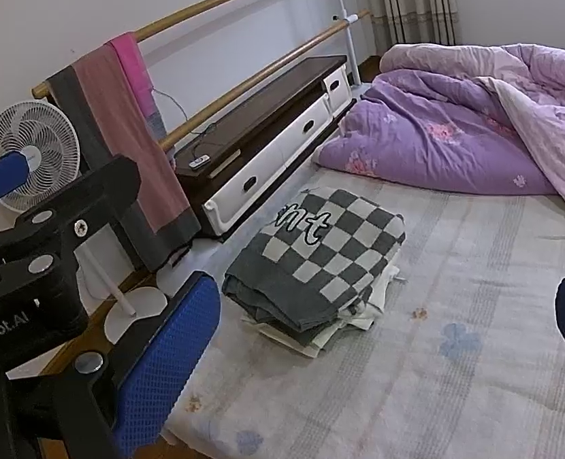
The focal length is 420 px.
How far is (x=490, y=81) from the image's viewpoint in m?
1.194

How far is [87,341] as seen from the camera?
197.0 centimetres

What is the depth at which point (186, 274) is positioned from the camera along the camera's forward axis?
195.6 cm

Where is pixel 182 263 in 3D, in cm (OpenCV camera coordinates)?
(-48.2, 17.1, 197.6)

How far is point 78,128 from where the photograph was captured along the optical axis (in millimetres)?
1464

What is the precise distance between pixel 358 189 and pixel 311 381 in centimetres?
64.8

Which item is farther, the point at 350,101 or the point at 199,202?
the point at 350,101

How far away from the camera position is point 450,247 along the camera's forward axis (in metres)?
0.988

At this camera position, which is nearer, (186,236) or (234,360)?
(234,360)

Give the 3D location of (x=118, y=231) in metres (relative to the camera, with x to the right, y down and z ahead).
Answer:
(-0.719, 0.032, 1.728)

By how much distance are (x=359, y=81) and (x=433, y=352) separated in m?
2.561

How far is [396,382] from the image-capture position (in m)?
0.772

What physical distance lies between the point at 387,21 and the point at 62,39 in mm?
2728

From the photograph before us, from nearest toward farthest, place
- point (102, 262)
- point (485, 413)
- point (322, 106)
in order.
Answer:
point (485, 413), point (102, 262), point (322, 106)

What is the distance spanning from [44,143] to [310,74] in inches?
73.49

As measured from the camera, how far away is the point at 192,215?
1927 millimetres

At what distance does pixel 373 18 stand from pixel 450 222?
2.934 meters

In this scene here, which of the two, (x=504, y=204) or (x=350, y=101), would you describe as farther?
(x=350, y=101)

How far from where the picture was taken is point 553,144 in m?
0.930

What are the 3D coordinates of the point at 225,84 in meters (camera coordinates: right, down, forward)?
(-0.375, -0.864, 2.458)

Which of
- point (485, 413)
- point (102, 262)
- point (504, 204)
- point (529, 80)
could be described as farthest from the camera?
point (102, 262)

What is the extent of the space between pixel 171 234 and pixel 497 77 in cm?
152.5

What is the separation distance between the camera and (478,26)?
9.424 ft
